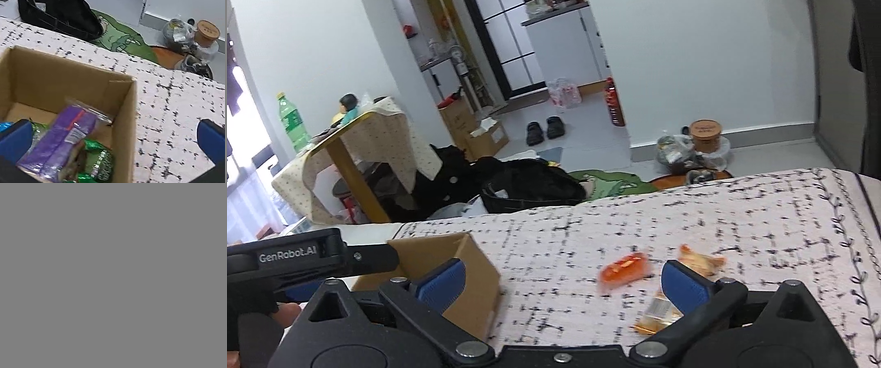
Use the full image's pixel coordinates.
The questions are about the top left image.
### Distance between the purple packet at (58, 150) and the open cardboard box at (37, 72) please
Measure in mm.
101 millimetres.

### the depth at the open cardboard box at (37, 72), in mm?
290 millimetres.

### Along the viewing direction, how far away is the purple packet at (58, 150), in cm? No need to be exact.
24 centimetres.

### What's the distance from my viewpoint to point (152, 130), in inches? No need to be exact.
14 inches.

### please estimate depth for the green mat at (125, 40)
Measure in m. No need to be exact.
1.25 metres.

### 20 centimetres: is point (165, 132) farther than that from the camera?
Yes.

